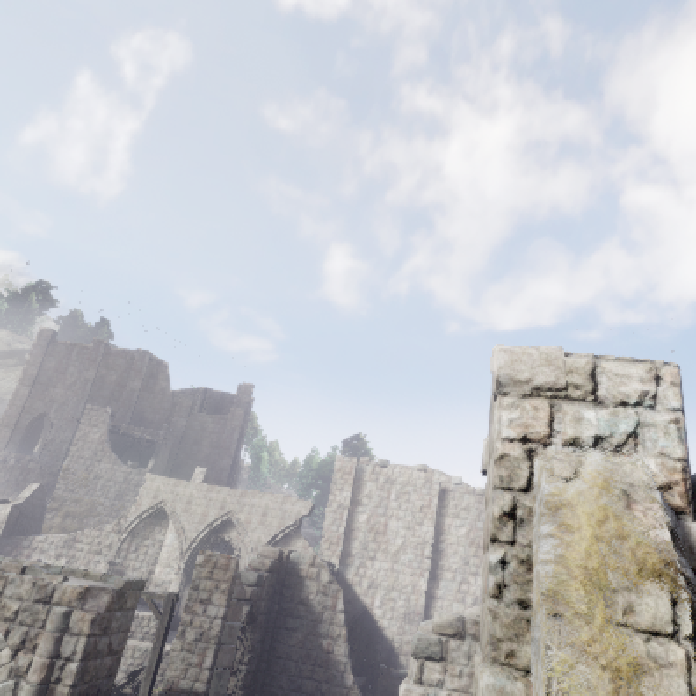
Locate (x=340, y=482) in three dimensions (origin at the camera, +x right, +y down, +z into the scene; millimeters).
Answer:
(-315, 8071, 33369)

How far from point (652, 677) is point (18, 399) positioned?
60503mm

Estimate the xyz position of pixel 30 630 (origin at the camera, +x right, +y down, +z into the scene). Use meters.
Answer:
(-7.18, 6.51, 13.55)

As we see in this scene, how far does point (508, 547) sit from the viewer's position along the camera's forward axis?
3.71 metres

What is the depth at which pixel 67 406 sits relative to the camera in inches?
2163

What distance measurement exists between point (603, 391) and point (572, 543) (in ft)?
4.81

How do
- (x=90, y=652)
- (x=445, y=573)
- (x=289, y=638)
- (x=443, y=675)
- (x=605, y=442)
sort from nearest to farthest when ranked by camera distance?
1. (x=605, y=442)
2. (x=443, y=675)
3. (x=90, y=652)
4. (x=289, y=638)
5. (x=445, y=573)

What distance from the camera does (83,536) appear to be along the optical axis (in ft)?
109

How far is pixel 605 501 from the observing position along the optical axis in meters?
3.10

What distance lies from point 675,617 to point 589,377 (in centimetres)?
179

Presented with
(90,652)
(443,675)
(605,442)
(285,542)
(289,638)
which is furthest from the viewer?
(285,542)

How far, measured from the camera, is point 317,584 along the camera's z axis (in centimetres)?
2223

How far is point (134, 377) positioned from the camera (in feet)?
185

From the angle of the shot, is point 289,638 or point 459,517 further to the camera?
point 459,517

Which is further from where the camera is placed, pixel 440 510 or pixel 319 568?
pixel 440 510

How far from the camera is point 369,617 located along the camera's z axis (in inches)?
1209

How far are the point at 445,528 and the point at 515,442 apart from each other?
29.4 metres

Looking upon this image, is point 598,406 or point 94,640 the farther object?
point 94,640

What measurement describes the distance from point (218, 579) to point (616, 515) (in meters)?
16.7

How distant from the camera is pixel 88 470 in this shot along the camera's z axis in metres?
44.2

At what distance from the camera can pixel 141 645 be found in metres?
25.5

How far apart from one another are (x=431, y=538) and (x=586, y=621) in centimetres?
3012

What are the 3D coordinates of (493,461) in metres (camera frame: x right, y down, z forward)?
(1.14, 0.89, 4.27)
